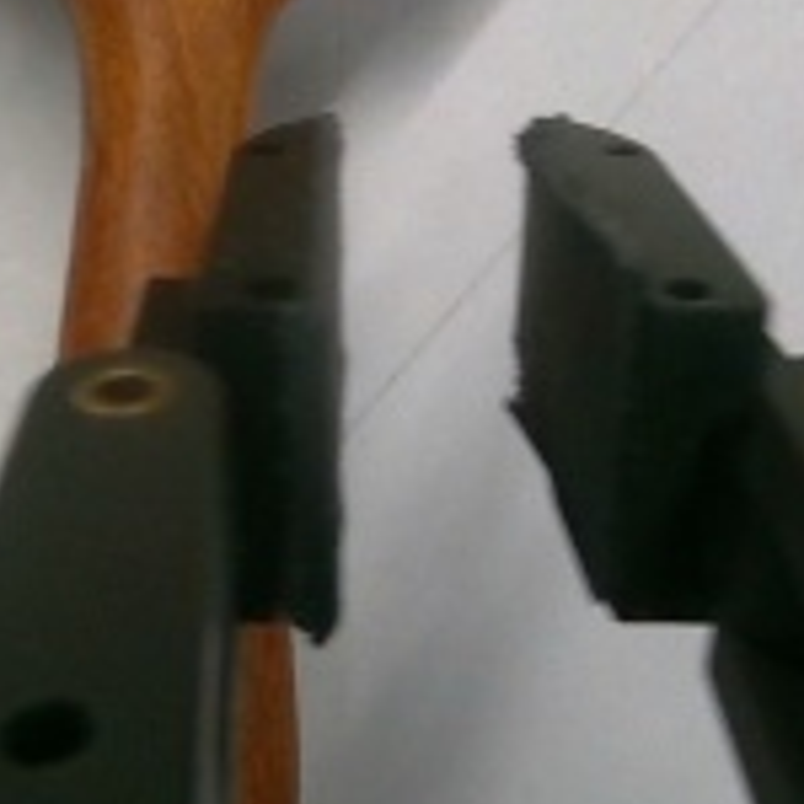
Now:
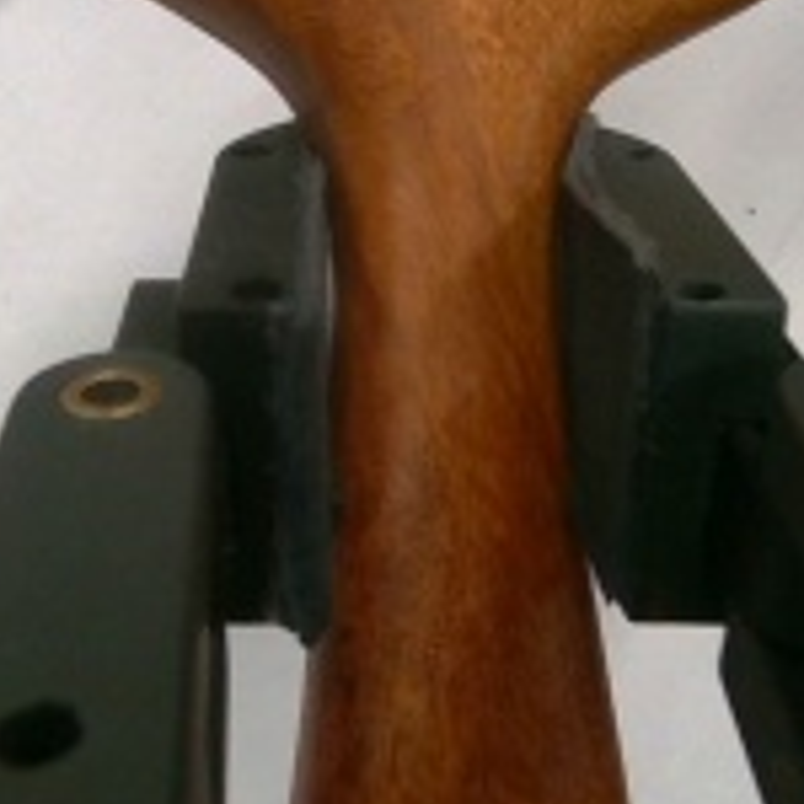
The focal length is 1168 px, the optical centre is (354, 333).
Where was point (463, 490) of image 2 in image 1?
moved
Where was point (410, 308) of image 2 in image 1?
moved
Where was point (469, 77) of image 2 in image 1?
moved
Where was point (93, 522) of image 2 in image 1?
on the gripper
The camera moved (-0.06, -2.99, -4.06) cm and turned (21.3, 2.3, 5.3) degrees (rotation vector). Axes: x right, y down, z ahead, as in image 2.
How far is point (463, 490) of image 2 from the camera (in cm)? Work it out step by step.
Same point in image 1: it moved, so can't triangulate
Depth ≈ 8.2 cm
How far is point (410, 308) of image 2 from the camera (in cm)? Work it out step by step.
Same point in image 1: it moved, so can't triangulate
Depth ≈ 8.4 cm
